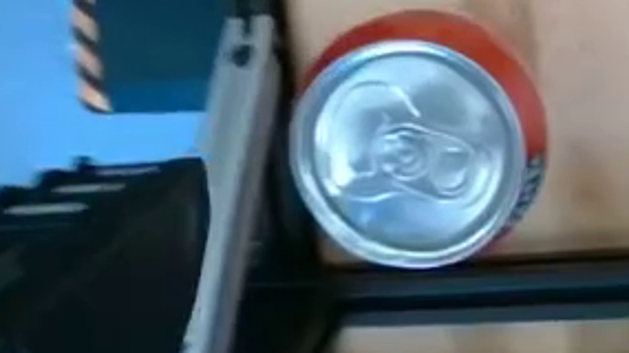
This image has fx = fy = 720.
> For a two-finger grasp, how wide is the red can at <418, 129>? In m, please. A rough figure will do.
That'd be about 0.06 m.
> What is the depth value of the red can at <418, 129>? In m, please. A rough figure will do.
The red can at <418, 129> sits about 0.17 m away.
